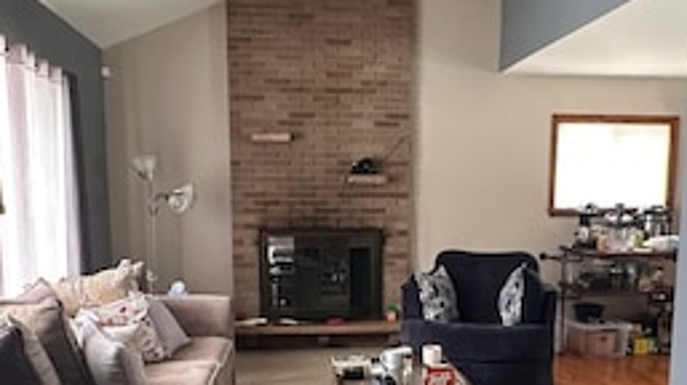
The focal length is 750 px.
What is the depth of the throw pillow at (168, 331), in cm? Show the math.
Endpoints: (150, 295), (174, 357)
Physical size ≈ 35.8 cm
Apparent size = √((174 − 150)² + (357 − 295)²) = 66 px
Distance from the camera = focal length × physical size / apparent size = 750 × 35.8 / 66 = 406.8 cm
